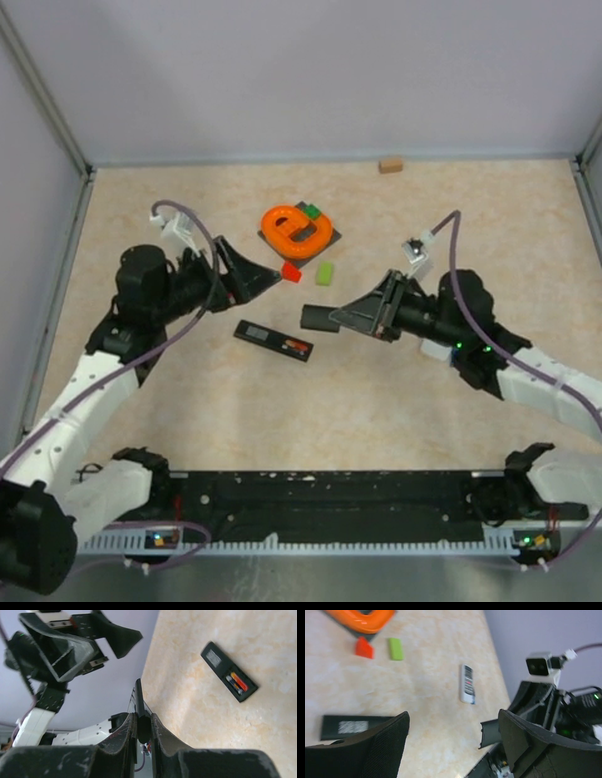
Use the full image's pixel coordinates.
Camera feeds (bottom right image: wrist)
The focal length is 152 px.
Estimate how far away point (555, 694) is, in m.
0.265
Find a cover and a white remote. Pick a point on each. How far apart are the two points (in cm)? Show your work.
Cover: pixel (489, 733), depth ≈ 21.2 cm
White remote: pixel (467, 684), depth ≈ 51.6 cm
Offset across the image ≈ 8.9 cm
Depth offset = 51.6 − 21.2 = 30.4 cm
Distance = √(offset across the image² + depth offset²) = √(8.9² + 30.4²) = 31.7 cm
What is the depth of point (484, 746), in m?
0.215
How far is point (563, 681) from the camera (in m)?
0.680
